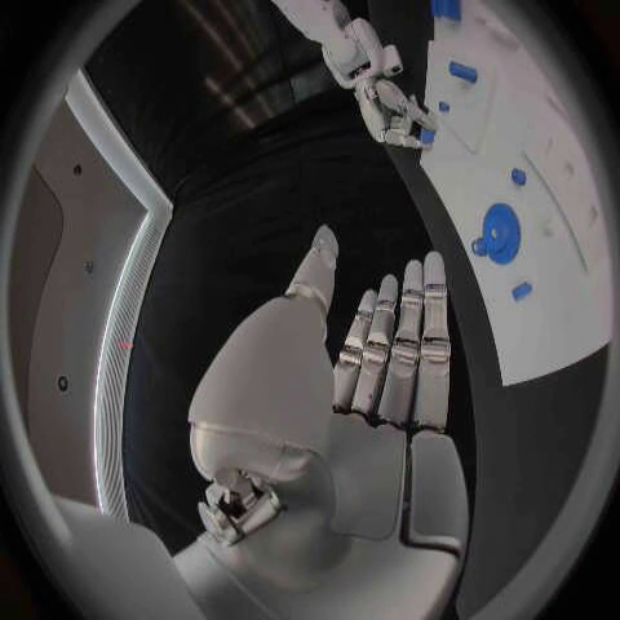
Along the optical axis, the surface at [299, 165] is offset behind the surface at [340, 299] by 38cm.
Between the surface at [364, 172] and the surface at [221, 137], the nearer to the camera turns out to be the surface at [364, 172].
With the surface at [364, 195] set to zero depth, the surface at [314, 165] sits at 19cm.
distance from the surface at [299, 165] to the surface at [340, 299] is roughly 85cm
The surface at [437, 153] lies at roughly 23cm from the camera.
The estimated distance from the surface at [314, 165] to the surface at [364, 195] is 42cm.
